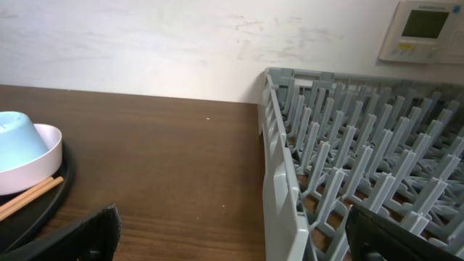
<question>I need to point straight at the round black tray near column 22, row 225. How much left/right, how much up/down, in inches?</question>
<answer>9.6 in to the left, 5.7 in down</answer>
<question>Estimate the distance between the camera and the round black tray near column 22, row 225. [inches]</question>
<answer>10.7 in</answer>
